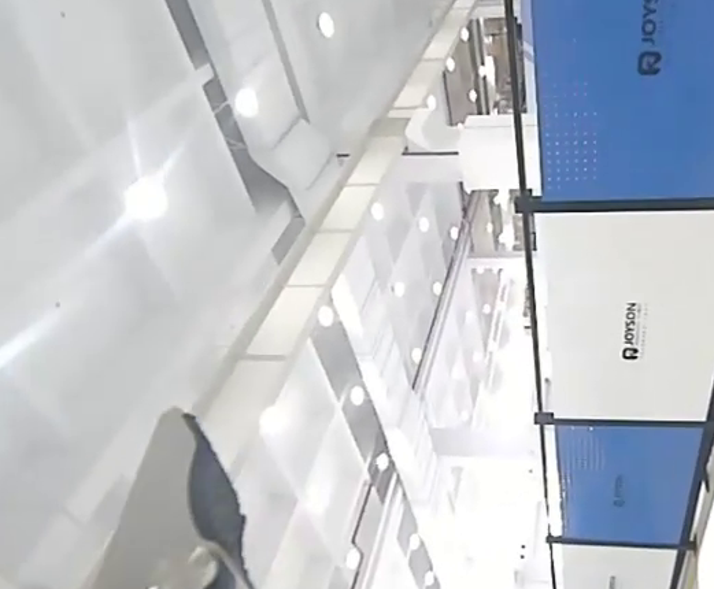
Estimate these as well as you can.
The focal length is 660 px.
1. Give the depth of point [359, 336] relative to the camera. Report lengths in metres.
7.588
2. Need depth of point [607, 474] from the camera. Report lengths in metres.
3.401
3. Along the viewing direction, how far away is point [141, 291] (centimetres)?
655.0
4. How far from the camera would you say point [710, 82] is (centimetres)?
207.3
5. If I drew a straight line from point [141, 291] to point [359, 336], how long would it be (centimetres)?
231.5
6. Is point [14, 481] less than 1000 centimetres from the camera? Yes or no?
yes
